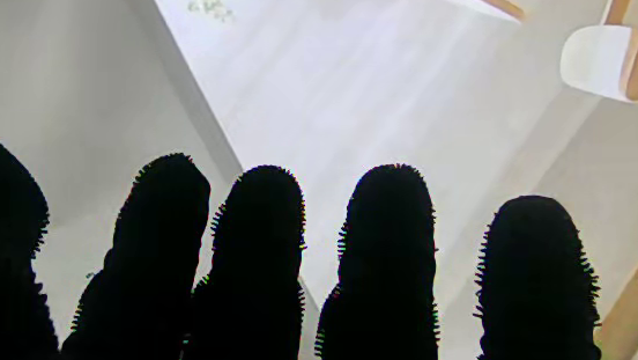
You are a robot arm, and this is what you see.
### Guess how far the surface at (x=622, y=241) is from the lens. Use m. Just the number.
0.378

### How far off is the surface at (x=629, y=94) from whoever took this picture, in m? Just the number.
0.405

### What's the distance from my viewpoint to the surface at (x=290, y=31), in m? Just the number.
0.460

### What's the length of the vector from the surface at (x=622, y=241) to the surface at (x=440, y=78), in m? Just the number.
0.141

### Say the depth of the surface at (x=440, y=78). Use m. Just the number.
0.429

### I'd like the distance from the camera to the surface at (x=353, y=142). Use m. Just the number.
0.425

### Range to the surface at (x=551, y=164), in m? Just the number.
0.398

